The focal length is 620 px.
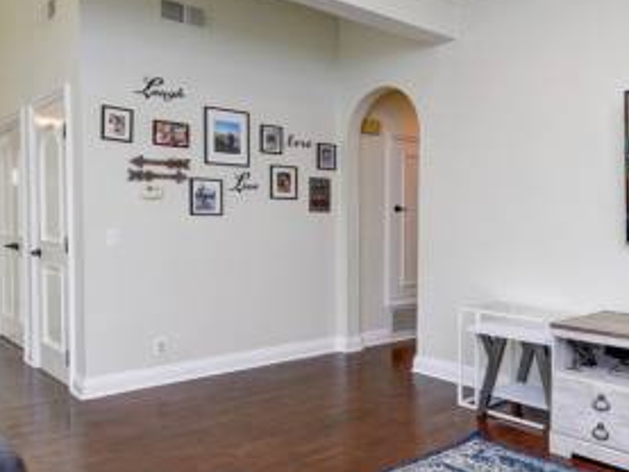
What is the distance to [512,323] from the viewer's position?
3636 mm

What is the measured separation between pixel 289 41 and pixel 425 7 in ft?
4.57

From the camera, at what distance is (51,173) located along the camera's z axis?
491 cm

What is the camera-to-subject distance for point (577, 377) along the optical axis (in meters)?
2.95

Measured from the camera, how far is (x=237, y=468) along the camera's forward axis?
3.03 m

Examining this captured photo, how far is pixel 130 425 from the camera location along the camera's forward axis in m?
3.69

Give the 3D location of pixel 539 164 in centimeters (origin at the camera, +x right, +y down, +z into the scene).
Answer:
(143, -45, 376)

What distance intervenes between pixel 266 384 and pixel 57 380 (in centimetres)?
153

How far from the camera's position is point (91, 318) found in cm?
425

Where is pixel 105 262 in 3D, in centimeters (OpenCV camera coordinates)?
(-136, 17, 431)

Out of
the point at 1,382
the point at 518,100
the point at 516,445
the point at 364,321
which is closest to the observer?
the point at 516,445

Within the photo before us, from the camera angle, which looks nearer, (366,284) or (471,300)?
(471,300)

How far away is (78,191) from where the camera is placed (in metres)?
4.26

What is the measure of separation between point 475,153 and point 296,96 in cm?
170

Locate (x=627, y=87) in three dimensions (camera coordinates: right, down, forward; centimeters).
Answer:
(176, -83, 328)

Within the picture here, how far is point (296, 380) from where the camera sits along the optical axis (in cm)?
455

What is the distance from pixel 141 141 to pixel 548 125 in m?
2.71

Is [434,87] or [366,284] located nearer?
[434,87]

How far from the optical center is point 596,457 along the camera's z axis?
9.41 ft

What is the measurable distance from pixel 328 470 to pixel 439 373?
5.74 feet

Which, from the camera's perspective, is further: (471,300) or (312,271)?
(312,271)

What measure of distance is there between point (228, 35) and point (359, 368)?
9.03 feet

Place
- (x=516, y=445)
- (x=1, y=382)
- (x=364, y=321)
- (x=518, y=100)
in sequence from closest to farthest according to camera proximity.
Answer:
(x=516, y=445) < (x=518, y=100) < (x=1, y=382) < (x=364, y=321)
